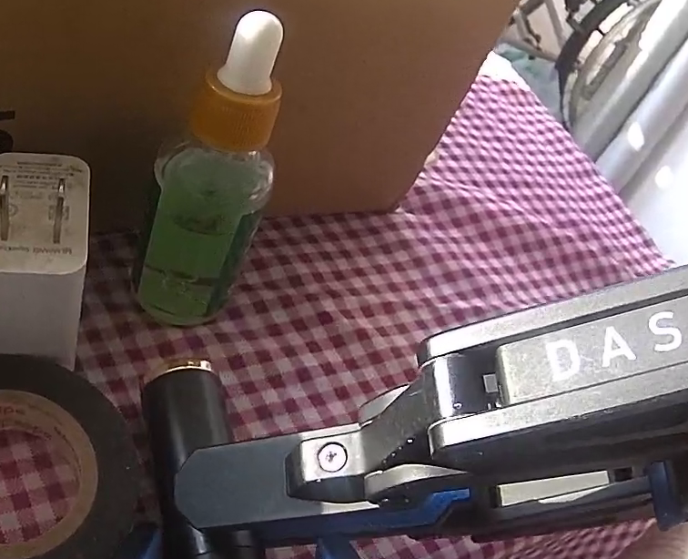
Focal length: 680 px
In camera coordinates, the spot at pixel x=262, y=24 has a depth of 14 centimetres.
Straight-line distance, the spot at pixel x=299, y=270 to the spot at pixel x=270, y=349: 4 centimetres.
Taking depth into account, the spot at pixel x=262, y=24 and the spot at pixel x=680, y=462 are 12 centimetres apart.
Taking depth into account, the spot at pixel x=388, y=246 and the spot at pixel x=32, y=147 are 13 centimetres apart.
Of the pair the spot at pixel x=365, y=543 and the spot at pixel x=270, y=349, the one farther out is the spot at pixel x=270, y=349.
